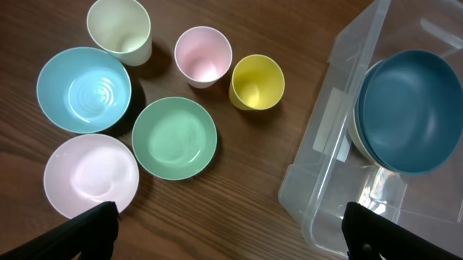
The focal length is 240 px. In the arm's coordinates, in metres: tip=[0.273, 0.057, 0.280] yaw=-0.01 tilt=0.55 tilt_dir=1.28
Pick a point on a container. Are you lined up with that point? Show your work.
Container: pixel (396, 21)
Going straight down, the gripper lands at: (200, 165)
Error right in the image ≈ 0.305 m
Error up in the image ≈ 0.234 m
Image right, in the arm's axes = (cos(yaw), sin(yaw)) = (cos(-0.01), sin(-0.01)) = (1.000, -0.010)
Image up, in the arm's axes = (-sin(yaw), cos(yaw)) = (0.010, 1.000)
Move = error right × image right + error up × image up = 0.305 × (1.000, -0.010) + 0.234 × (0.010, 1.000) = (0.307, 0.231) m
New position = tip + move = (0.273, 0.057) + (0.307, 0.231) = (0.580, 0.288) m
Length of the move = √(0.307² + 0.231²) = 0.384 m
Lined up (within 0.02 m)? 0.384 ≥ 0.02, so no
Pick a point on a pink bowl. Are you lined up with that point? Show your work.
Pink bowl: pixel (90, 176)
Going straight down, the gripper lands at: (200, 165)
Error right in the image ≈ -0.163 m
Error up in the image ≈ -0.020 m
Image right, in the arm's axes = (cos(yaw), sin(yaw)) = (cos(-0.01), sin(-0.01)) = (1.000, -0.010)
Image up, in the arm's axes = (-sin(yaw), cos(yaw)) = (0.010, 1.000)
Move = error right × image right + error up × image up = -0.163 × (1.000, -0.010) + (-0.020) × (0.010, 1.000) = (-0.163, -0.018) m
New position = tip + move = (0.273, 0.057) + (-0.163, -0.018) = (0.110, 0.039) m
Length of the move = √((-0.163)² + (-0.018)²) = 0.164 m
Lined up (within 0.02 m)? 0.164 ≥ 0.02, so no
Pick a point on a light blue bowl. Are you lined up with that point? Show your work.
Light blue bowl: pixel (84, 89)
Going straight down, the gripper lands at: (200, 165)
Error right in the image ≈ -0.178 m
Error up in the image ≈ 0.113 m
Image right, in the arm's axes = (cos(yaw), sin(yaw)) = (cos(-0.01), sin(-0.01)) = (1.000, -0.010)
Image up, in the arm's axes = (-sin(yaw), cos(yaw)) = (0.010, 1.000)
Move = error right × image right + error up × image up = -0.178 × (1.000, -0.010) + 0.113 × (0.010, 1.000) = (-0.177, 0.115) m
New position = tip + move = (0.273, 0.057) + (-0.177, 0.115) = (0.096, 0.172) m
Length of the move = √((-0.177)² + 0.115²) = 0.211 m
Lined up (within 0.02 m)? 0.211 ≥ 0.02, so no
